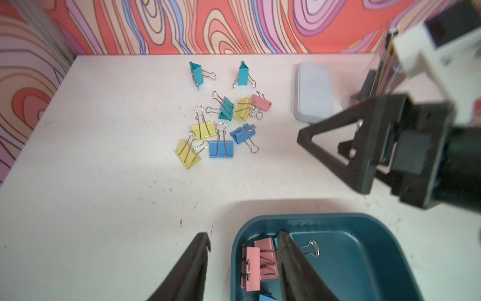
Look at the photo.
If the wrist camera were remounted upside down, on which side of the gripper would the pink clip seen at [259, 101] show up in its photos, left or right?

left

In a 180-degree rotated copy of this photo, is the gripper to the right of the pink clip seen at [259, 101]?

yes

